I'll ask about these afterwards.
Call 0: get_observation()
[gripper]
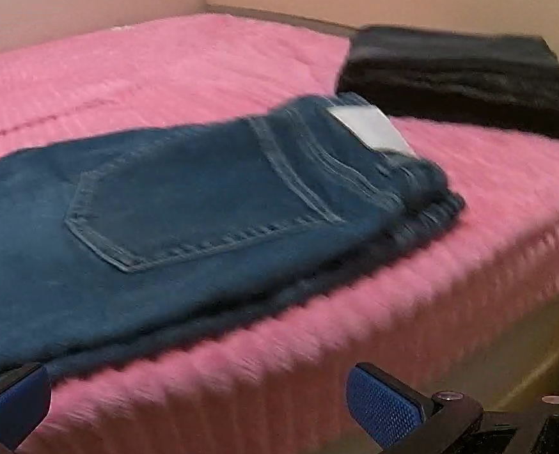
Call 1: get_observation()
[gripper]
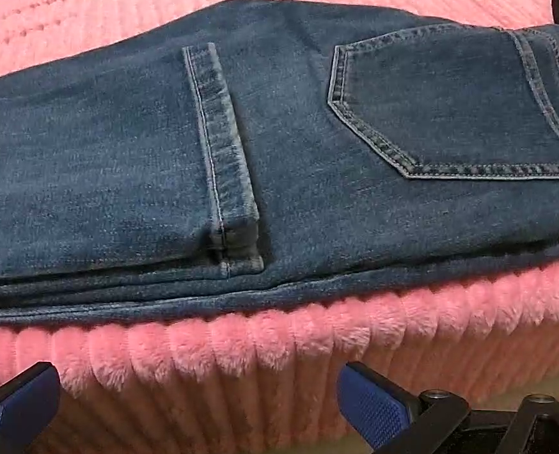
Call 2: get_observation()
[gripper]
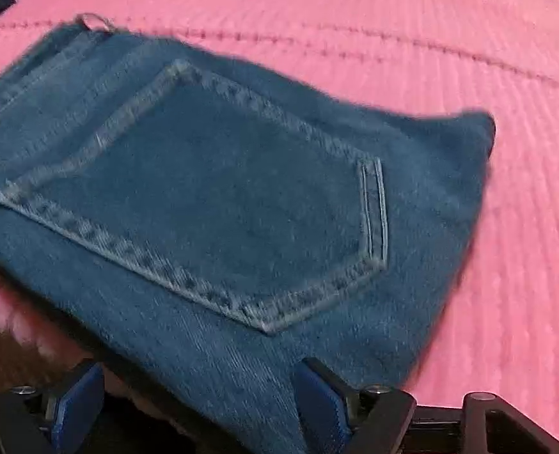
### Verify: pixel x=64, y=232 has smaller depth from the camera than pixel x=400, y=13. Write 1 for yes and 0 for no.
1

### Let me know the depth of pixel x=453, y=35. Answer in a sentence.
Pixel x=453, y=35 sits 0.523 m from the camera.

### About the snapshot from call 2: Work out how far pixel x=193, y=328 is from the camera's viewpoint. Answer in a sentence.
Relative to the camera, pixel x=193, y=328 sits at a depth of 0.182 m.

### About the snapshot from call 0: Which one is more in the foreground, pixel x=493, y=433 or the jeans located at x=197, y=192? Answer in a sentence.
Of pixel x=493, y=433 and the jeans located at x=197, y=192, the one in front from the camera's view is pixel x=493, y=433.

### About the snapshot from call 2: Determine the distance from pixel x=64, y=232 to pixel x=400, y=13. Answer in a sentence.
Pixel x=400, y=13 lies at a distance from pixel x=64, y=232 of about 0.526 m.

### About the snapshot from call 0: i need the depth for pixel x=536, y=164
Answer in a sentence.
From where the picture was taken, pixel x=536, y=164 is about 0.436 m away.

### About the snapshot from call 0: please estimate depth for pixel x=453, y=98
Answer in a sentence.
Pixel x=453, y=98 is at a depth of 0.521 m.

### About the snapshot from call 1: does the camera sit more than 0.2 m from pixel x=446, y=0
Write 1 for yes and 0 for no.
1

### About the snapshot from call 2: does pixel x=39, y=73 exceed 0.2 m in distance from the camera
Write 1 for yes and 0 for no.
1

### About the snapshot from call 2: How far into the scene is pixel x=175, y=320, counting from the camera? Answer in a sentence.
Looking through the camera, pixel x=175, y=320 is about 0.184 m away.

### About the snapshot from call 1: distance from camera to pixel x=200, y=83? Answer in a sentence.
The distance between the camera and pixel x=200, y=83 comes out to 0.279 m.

